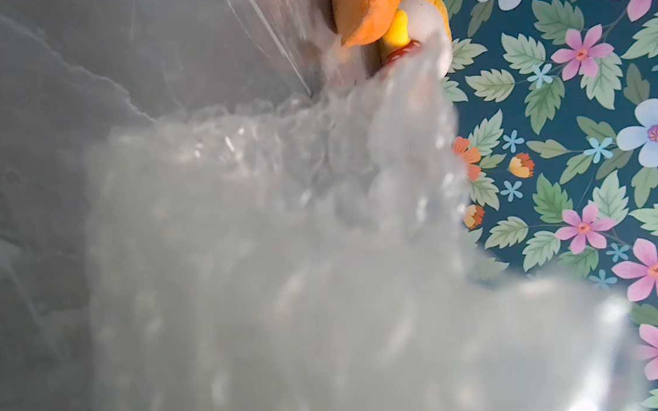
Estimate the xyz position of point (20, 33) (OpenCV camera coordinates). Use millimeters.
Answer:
(-77, -40, 95)

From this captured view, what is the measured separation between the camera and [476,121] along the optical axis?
68.3 centimetres

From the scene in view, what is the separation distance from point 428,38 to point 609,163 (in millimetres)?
360

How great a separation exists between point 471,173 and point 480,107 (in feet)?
0.321

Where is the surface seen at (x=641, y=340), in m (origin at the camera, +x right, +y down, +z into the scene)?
(0.494, 0.206, 0.664)

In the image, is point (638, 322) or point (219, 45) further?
point (638, 322)

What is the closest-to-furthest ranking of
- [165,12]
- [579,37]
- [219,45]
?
[165,12] → [219,45] → [579,37]

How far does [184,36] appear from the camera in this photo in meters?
0.157

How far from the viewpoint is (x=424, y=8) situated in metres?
0.479

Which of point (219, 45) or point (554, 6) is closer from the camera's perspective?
point (219, 45)

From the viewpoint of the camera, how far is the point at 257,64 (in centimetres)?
21.0

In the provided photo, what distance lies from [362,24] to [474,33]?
1.401ft

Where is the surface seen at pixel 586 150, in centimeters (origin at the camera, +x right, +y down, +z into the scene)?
(38.4, -7.3, 64.6)

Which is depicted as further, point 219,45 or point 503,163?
point 503,163

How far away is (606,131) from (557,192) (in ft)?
0.328

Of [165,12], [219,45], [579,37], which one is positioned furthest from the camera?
[579,37]

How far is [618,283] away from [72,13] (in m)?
0.779

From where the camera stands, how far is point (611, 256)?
0.658 m

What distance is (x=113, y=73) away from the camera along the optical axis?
0.120 metres

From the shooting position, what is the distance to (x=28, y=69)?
95mm

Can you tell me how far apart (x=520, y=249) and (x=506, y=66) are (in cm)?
27.5

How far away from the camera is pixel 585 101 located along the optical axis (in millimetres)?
637

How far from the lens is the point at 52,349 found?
3.53 inches
